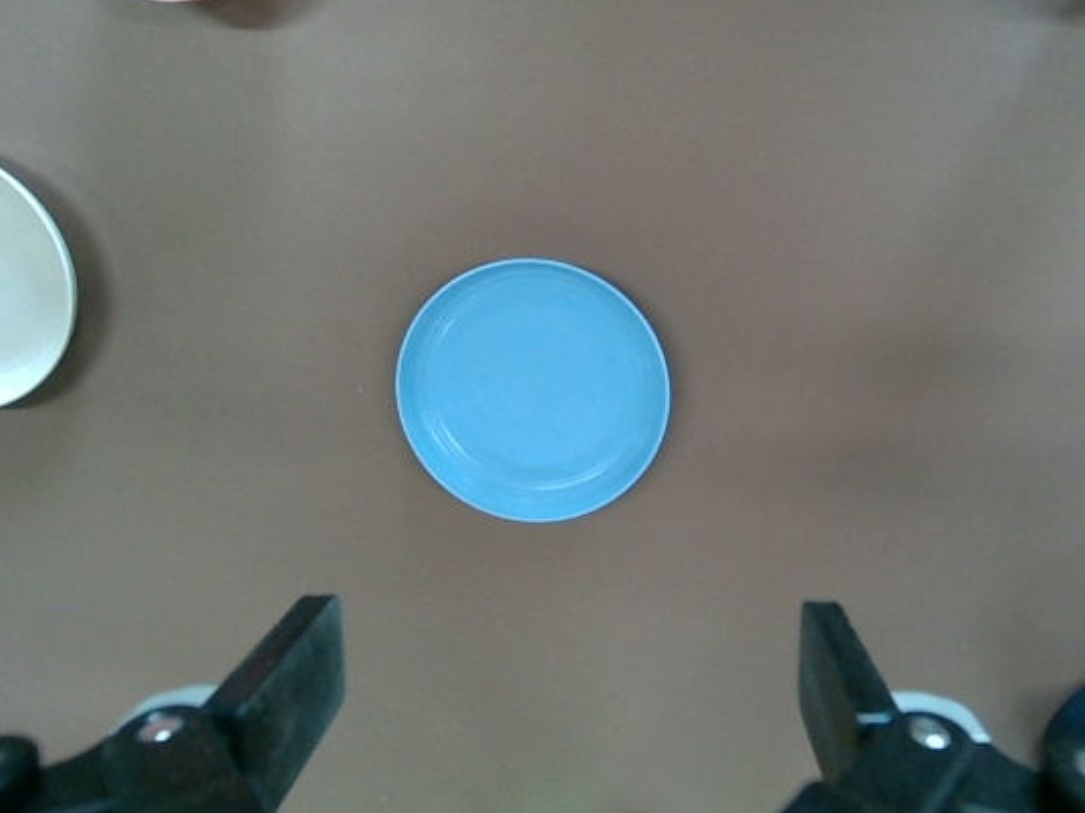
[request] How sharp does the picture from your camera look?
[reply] Slightly soft and grainy
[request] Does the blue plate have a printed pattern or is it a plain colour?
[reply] The blue plate is a plain, solid colour with no printed pattern.
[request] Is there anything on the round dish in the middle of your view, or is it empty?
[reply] The dish in the middle is empty.
[request] Looking at the blue plate located at (535, 390), how wide is it, in centimeters?
[reply] 20.1
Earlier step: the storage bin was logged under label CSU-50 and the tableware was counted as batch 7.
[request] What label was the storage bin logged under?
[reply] CSU-50
